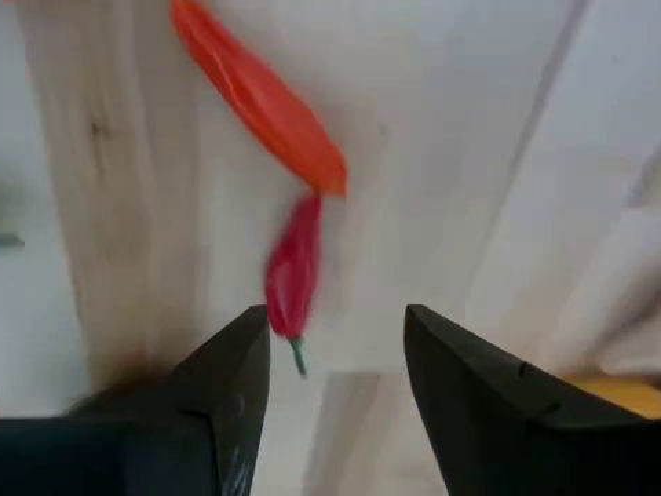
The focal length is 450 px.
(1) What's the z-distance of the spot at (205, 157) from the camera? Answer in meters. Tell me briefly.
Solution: The depth is 0.116 m.
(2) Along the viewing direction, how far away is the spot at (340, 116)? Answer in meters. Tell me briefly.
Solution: Roughly 0.116 m.
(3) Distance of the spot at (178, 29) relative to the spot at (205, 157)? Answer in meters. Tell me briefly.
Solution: It's about 0.032 m.
